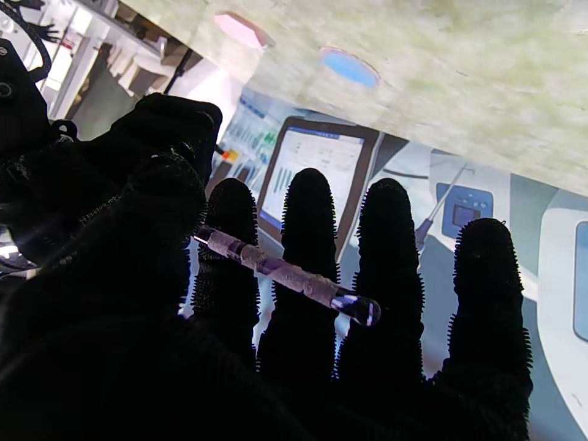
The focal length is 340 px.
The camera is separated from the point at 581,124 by 29.7 cm.
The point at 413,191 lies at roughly 67.3 cm from the camera.
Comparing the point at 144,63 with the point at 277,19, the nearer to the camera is the point at 277,19.
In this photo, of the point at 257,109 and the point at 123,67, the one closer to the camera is the point at 257,109.
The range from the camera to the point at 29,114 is 18.8 cm.
